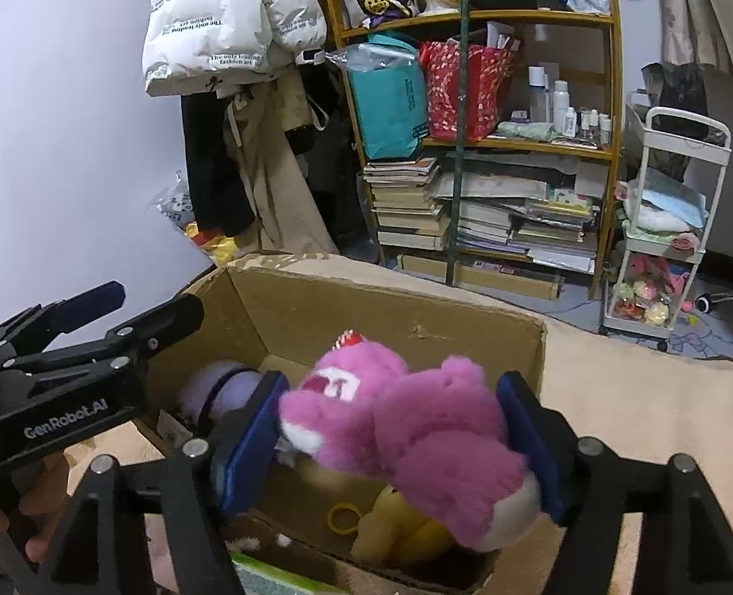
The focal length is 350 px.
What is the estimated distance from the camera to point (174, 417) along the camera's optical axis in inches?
8.50

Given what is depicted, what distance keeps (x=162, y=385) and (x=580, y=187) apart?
3.118ft

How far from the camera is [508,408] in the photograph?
0.10 meters

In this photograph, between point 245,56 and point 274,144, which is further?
point 274,144

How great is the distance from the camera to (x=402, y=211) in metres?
0.98

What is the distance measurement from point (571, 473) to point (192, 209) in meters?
1.13

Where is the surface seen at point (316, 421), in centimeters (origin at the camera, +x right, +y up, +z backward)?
(-1.5, -3.6, -9.6)

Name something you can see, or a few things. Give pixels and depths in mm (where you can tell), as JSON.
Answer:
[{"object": "cardboard box", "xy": [395, 316], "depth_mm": 224}, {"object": "pink plush bear", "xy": [411, 430]}]

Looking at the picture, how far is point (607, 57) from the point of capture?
0.60m

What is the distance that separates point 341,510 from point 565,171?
2.908 ft

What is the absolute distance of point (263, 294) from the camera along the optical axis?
27.5 cm

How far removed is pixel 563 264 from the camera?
0.83m

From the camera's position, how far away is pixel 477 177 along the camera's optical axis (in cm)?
86.6

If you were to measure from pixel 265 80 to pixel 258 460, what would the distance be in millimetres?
990

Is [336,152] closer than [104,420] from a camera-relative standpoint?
No

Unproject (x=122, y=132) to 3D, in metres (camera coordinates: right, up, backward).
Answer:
(-0.792, 0.510, -0.832)

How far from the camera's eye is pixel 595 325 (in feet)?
2.58

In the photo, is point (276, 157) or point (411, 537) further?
point (276, 157)
